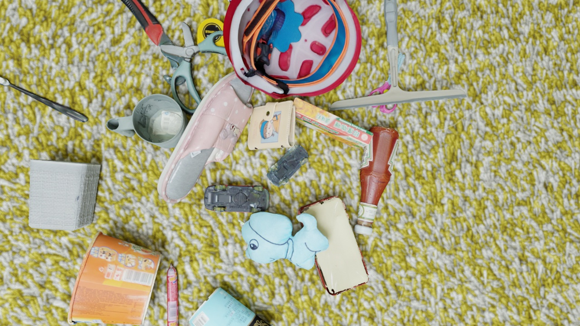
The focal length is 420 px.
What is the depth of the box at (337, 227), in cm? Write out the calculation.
Edge pixels: (318, 200), (349, 289)
Physical size parallel to the image plane ~ 17.3 cm
Apparent size = sqrt((349 - 318)**2 + (289 - 200)**2) = 94 px
Distance = focal length * physical size / apparent size = 420 * 17.3 / 94 = 77.3 cm
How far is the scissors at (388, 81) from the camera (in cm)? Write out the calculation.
Edge pixels: (400, 52), (368, 96)
Physical size parallel to the image plane ~ 10.9 cm
Apparent size = sqrt((400 - 368)**2 + (96 - 52)**2) = 54 px
Distance = focal length * physical size / apparent size = 420 * 10.9 / 54 = 84.8 cm
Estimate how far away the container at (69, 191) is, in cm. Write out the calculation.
Edge pixels: (29, 193), (96, 193)
Physical size parallel to the image plane ~ 11.7 cm
Apparent size = 96 - 29 = 67 px
Distance = focal length * physical size / apparent size = 420 * 11.7 / 67 = 73.3 cm
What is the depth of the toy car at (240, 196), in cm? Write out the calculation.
Edge pixels: (204, 198), (269, 199)
Physical size parallel to the image plane ~ 12.1 cm
Apparent size = sqrt((269 - 204)**2 + (199 - 198)**2) = 65 px
Distance = focal length * physical size / apparent size = 420 * 12.1 / 65 = 78.2 cm
